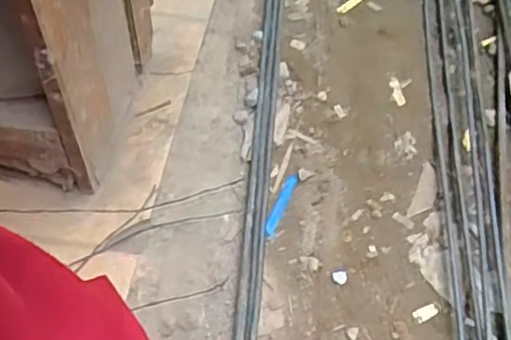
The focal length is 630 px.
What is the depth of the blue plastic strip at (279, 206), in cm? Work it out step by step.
Endpoints: (295, 173), (265, 237)
Real span ~ 9.0 cm
Apparent span = sqrt((295 - 265)**2 + (237 - 173)**2) = 71 px
Distance = focal length * real span / apparent span = 630 * 9.0 / 71 = 79.9 cm
